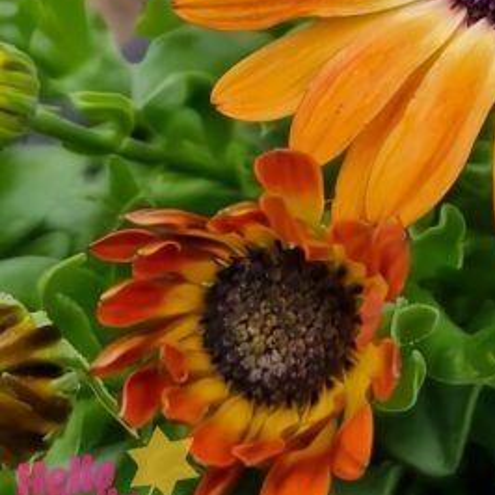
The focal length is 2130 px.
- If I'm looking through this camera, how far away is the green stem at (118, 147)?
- It's roughly 22.2 cm from the lens.
